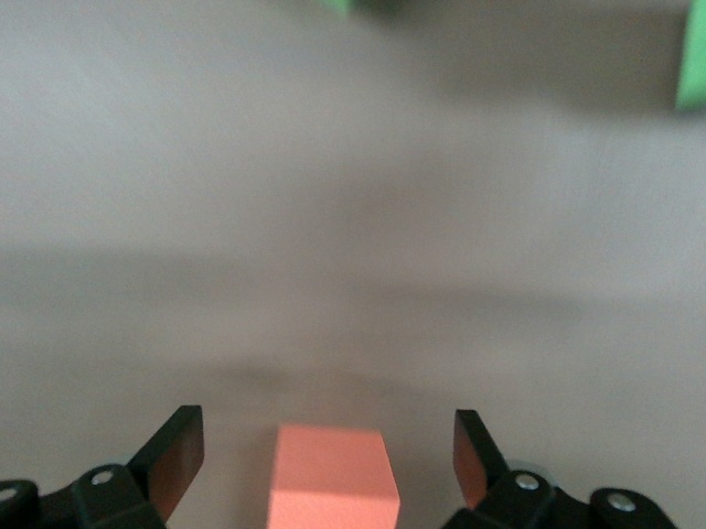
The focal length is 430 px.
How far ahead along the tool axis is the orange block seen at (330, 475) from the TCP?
3.1 cm
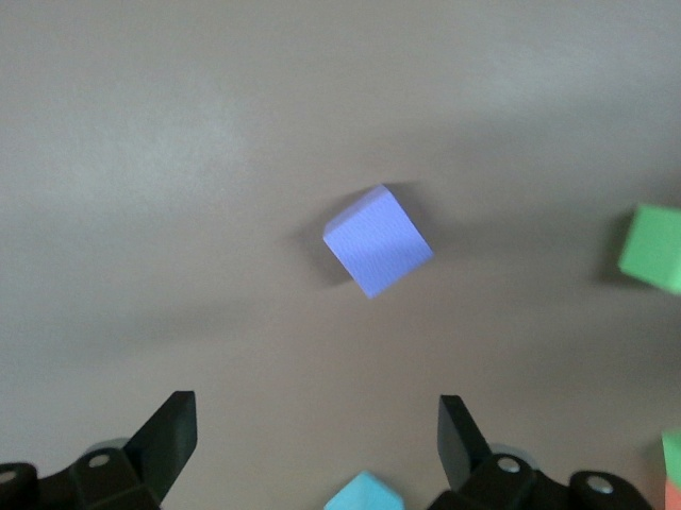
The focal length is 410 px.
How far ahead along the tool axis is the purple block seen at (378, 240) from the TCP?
14.7 cm
